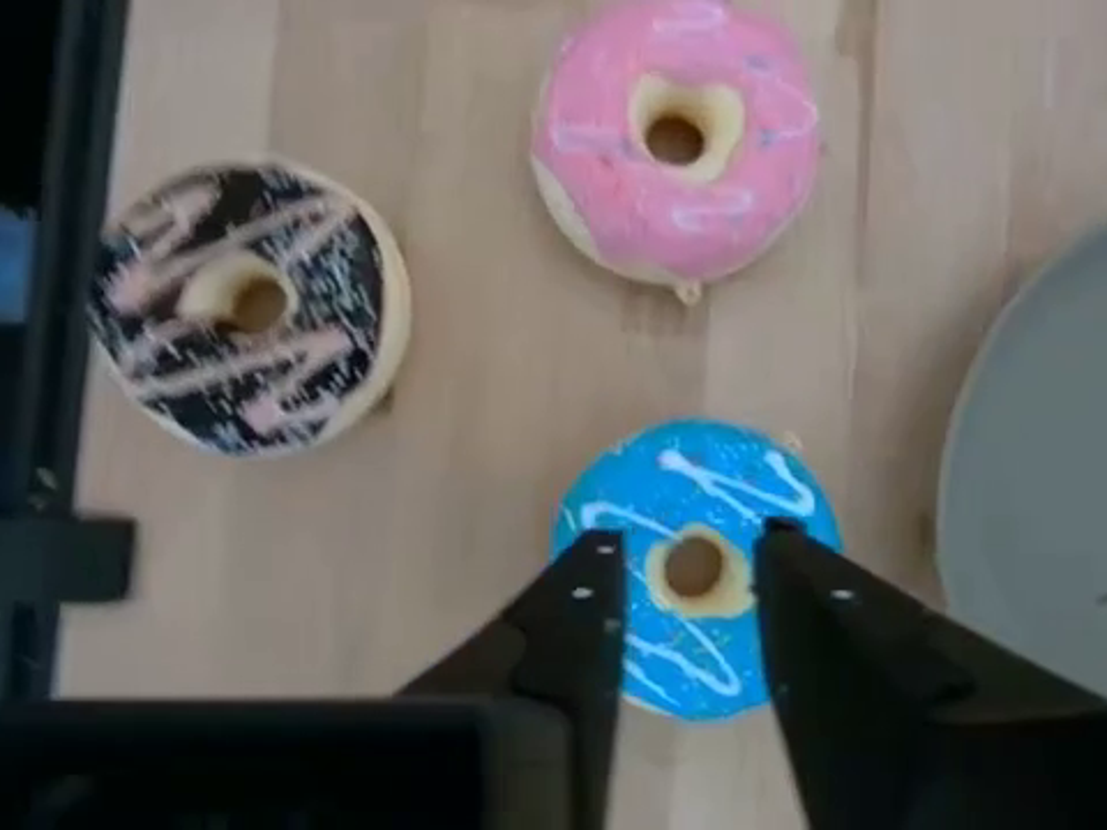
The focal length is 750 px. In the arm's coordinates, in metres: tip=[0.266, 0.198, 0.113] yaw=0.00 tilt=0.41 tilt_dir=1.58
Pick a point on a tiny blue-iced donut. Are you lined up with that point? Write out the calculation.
Tiny blue-iced donut: pixel (688, 485)
Where the gripper would land: (657, 501)
Error right in the image ≈ 0.009 m
Error up in the image ≈ 0.004 m
Image right, in the arm's axes = (cos(yaw), sin(yaw)) = (cos(0.00), sin(0.00)) = (1.000, 0.000)
Image up, in the arm's axes = (-sin(yaw), cos(yaw)) = (0.000, 1.000)
Move = error right × image right + error up × image up = 0.009 × (1.000, 0.000) + 0.004 × (0.000, 1.000) = (0.009, 0.004) m
New position = tip + move = (0.266, 0.198) + (0.009, 0.004) = (0.275, 0.202) m
Distance to move = √(0.009² + 0.004²) = 0.010 m
Lined up (within 0.02 m)? 0.010 < 0.02, so yes
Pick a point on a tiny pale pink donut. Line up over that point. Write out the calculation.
Tiny pale pink donut: pixel (672, 222)
Where the gripper would land: (657, 501)
Error right in the image ≈ 0.004 m
Error up in the image ≈ 0.075 m
Image right, in the arm's axes = (cos(yaw), sin(yaw)) = (cos(0.00), sin(0.00)) = (1.000, 0.000)
Image up, in the arm's axes = (-sin(yaw), cos(yaw)) = (0.000, 1.000)
Move = error right × image right + error up × image up = 0.004 × (1.000, 0.000) + 0.075 × (0.000, 1.000) = (0.004, 0.075) m
New position = tip + move = (0.266, 0.198) + (0.004, 0.075) = (0.270, 0.273) m
Distance to move = √(0.004² + 0.075²) = 0.075 m
Lined up to begin with (within 0.02 m)? 0.075 ≥ 0.02, so no
